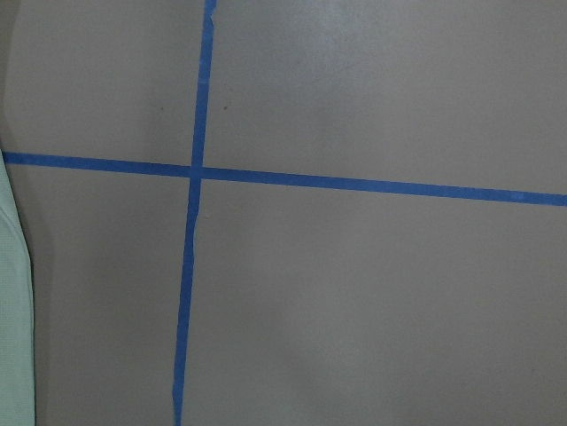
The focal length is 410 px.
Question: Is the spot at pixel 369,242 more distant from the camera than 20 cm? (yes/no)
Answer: yes

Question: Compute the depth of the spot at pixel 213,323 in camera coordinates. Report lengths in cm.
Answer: 35.7

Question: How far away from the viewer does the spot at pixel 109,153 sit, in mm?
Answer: 353

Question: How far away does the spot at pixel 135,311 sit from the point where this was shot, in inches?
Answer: 14.0

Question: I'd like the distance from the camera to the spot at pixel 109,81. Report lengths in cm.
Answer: 35.2

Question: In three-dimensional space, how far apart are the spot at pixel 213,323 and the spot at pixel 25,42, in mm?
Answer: 291

